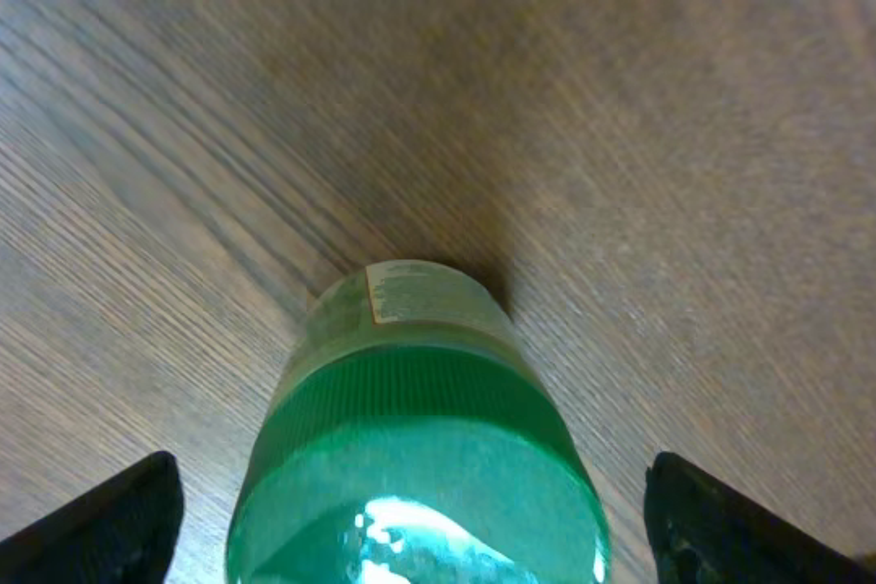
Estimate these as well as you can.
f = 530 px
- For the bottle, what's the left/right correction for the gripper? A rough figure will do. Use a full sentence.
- The left/right gap between the gripper fingers and the bottle measures 2 mm to the right.
